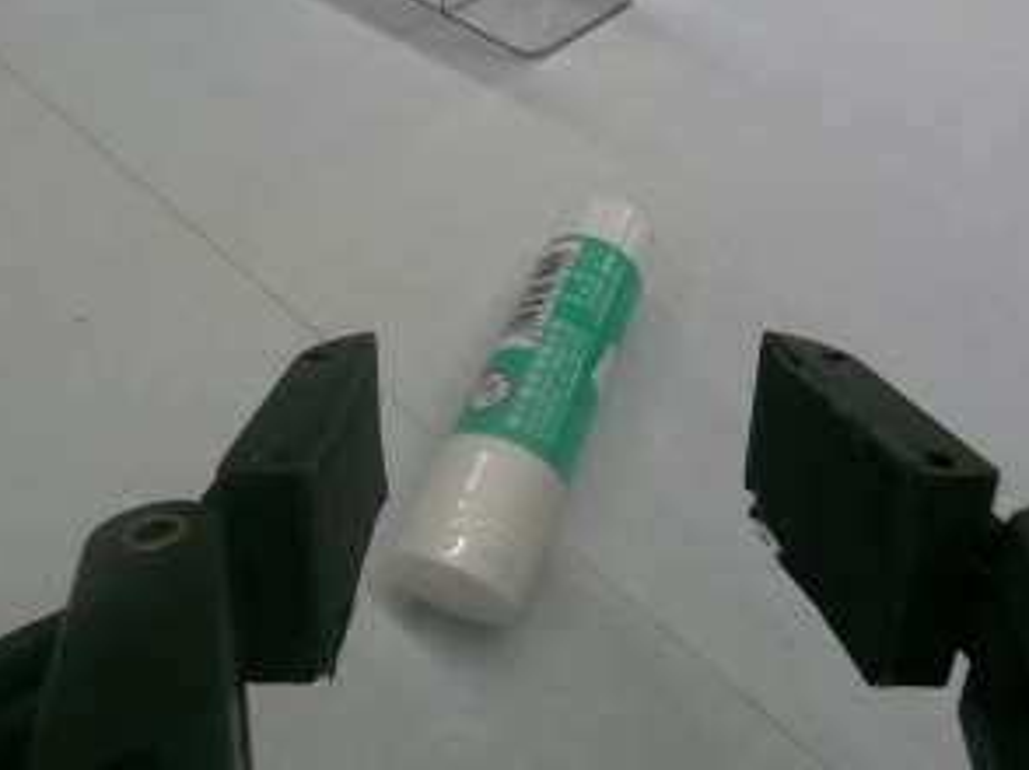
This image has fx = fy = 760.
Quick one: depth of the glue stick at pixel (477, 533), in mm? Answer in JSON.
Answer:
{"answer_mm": 130}
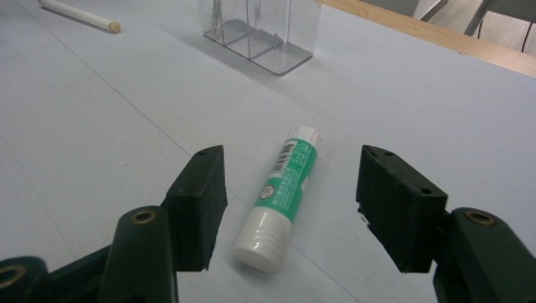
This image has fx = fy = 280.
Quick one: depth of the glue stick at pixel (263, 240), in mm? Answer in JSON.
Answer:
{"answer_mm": 141}
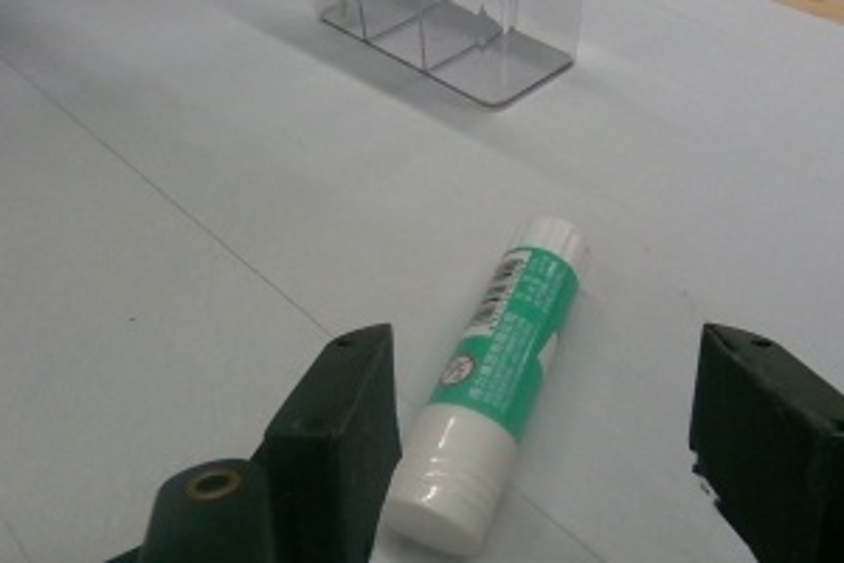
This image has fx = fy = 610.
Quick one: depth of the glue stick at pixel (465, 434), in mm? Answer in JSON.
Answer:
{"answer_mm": 139}
